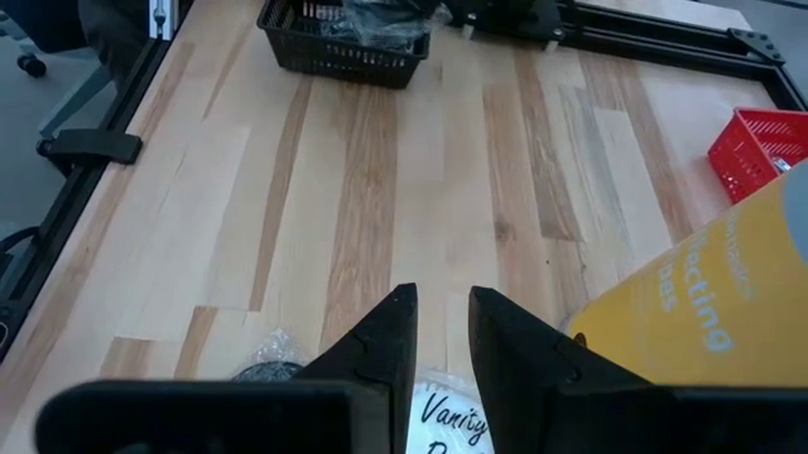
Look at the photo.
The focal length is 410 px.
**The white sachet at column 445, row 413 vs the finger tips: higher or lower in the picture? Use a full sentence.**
The white sachet at column 445, row 413 is lower in the picture.

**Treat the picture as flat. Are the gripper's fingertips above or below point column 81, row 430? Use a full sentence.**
The gripper's fingertips appear above point column 81, row 430 in the picture.

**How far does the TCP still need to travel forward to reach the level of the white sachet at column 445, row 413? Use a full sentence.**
Projected onto the approach axis, the distance from the fingertips to the white sachet at column 445, row 413 comes to 9.8 cm.

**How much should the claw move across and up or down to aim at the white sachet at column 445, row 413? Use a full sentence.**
Lining the jaws up with the white sachet at column 445, row 413 requires a translation of 1.4 cm to the right and 13.8 cm down.

